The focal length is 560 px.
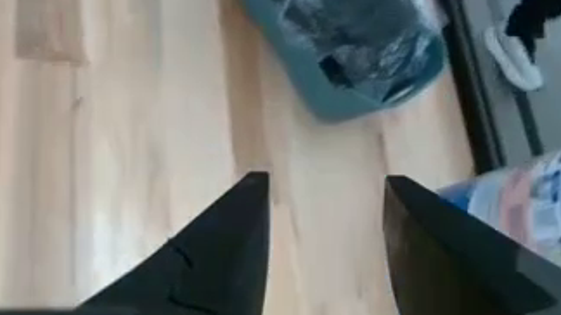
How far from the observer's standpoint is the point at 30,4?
0.321 meters

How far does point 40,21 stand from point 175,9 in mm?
89

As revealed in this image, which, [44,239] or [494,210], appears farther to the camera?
[494,210]

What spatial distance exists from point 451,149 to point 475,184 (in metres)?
0.102

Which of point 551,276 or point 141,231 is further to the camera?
point 141,231

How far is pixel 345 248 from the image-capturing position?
15.33 inches

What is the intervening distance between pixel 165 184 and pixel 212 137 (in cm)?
4.5

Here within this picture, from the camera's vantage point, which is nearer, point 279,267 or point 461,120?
point 279,267

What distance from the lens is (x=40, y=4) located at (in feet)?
1.065

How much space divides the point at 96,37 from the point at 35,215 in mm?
113

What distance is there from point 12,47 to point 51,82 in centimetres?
2.8

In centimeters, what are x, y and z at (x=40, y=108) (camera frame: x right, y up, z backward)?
(-13.3, 2.8, -30.9)

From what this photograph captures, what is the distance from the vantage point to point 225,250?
7.4cm

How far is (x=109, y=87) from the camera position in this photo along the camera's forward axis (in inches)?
13.10

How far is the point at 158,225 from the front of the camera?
0.326m

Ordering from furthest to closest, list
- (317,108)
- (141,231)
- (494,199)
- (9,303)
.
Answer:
(317,108) > (494,199) > (141,231) > (9,303)

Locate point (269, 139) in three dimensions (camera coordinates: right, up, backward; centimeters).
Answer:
(-0.8, 1.3, -38.2)

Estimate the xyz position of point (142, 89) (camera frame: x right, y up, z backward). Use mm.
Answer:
(-85, 42, -344)

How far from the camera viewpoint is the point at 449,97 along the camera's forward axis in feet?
1.613

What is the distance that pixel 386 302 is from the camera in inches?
15.55

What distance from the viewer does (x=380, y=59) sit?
14.99 inches

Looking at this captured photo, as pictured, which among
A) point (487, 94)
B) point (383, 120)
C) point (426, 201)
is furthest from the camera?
point (487, 94)

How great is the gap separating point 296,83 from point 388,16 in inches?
3.15
